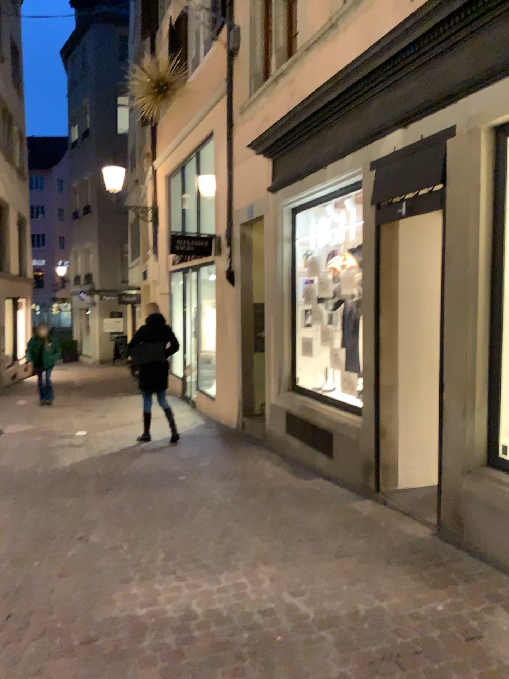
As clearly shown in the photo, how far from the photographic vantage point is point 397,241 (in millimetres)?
4332

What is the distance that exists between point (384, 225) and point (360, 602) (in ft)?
8.49

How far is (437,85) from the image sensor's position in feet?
11.4

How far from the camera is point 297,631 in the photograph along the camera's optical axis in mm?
2492

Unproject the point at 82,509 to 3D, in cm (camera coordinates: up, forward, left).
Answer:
(-135, 429, 130)

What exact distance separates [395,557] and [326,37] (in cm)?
405

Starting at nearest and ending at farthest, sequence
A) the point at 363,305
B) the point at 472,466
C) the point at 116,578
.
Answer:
the point at 116,578 < the point at 472,466 < the point at 363,305

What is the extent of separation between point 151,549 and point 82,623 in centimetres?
89

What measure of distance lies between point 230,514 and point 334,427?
4.37ft

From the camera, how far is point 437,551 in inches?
130

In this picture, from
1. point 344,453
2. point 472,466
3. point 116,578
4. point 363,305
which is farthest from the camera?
point 344,453

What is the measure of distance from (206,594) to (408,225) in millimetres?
2997

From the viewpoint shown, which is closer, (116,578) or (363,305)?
(116,578)

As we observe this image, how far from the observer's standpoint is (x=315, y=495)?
4.45m

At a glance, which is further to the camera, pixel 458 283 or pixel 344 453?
pixel 344 453

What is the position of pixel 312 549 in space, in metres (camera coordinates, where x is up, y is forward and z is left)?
(-1.31, 3.41, -0.36)

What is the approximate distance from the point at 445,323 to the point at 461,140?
3.55ft

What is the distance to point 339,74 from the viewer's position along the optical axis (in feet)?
13.8

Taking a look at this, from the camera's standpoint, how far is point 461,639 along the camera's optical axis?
239 centimetres

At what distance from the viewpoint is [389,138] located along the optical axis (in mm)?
3975

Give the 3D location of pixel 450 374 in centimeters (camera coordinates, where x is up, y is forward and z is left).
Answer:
(-25, 342, -120)

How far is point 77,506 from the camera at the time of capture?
4355 mm
